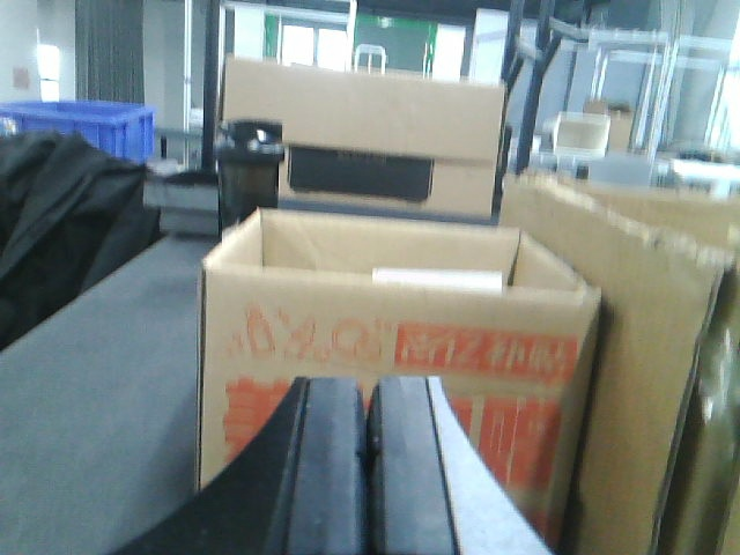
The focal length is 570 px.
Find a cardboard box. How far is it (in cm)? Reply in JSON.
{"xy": [294, 306], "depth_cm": 28.2}
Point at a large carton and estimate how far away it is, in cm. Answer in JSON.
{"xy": [397, 141], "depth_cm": 92.5}
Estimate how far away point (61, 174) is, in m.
1.031
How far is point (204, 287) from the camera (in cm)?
27.9
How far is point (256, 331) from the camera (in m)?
0.284
